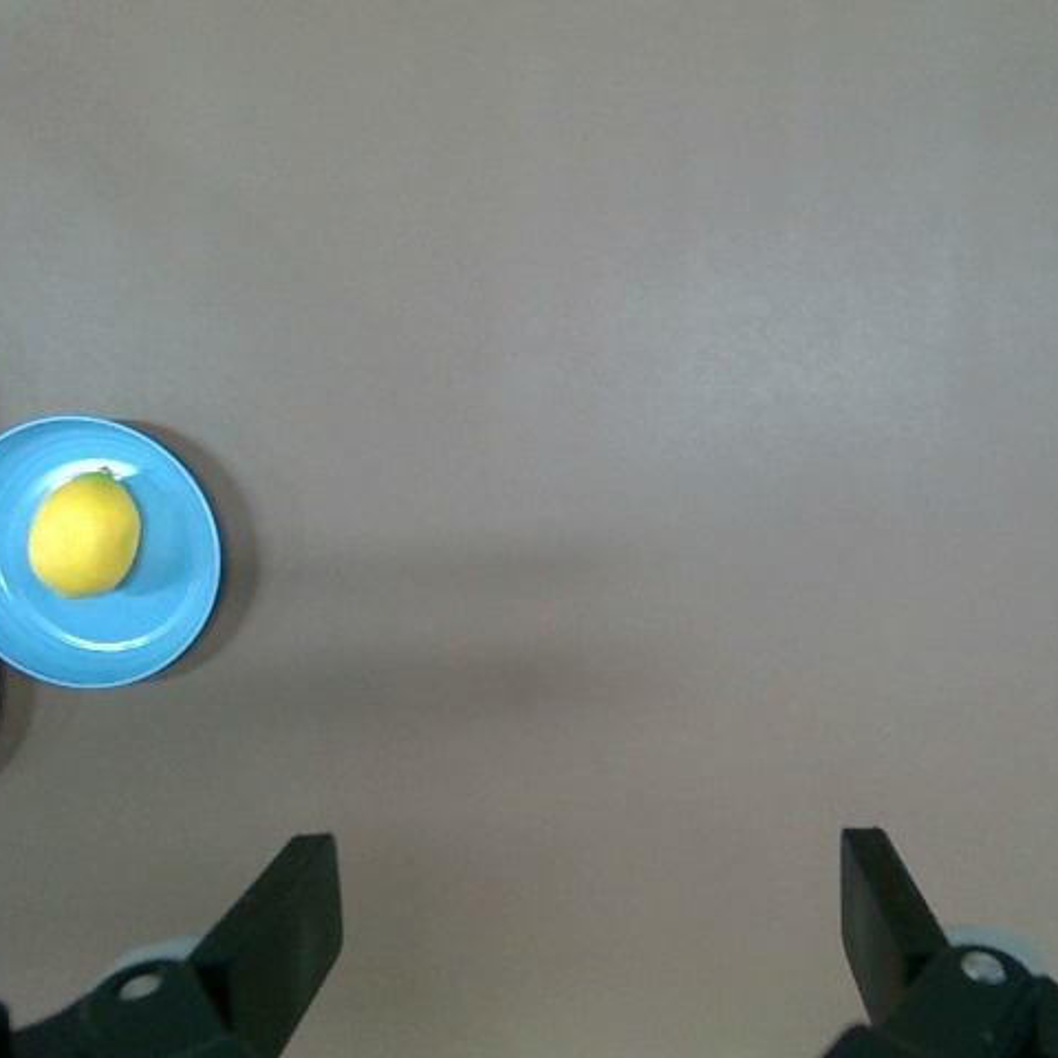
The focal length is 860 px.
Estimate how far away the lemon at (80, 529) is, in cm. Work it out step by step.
True size ≈ 7.5 cm
Edges: (60, 488), (110, 589)
Size in pixels = √((110 - 60)² + (589 - 488)²) = 113 px
Depth = focal length × true size / size in pixels = 860 × 7.5 / 113 = 57.1 cm
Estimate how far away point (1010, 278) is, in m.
0.614
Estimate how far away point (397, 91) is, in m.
0.597
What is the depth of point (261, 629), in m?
0.642
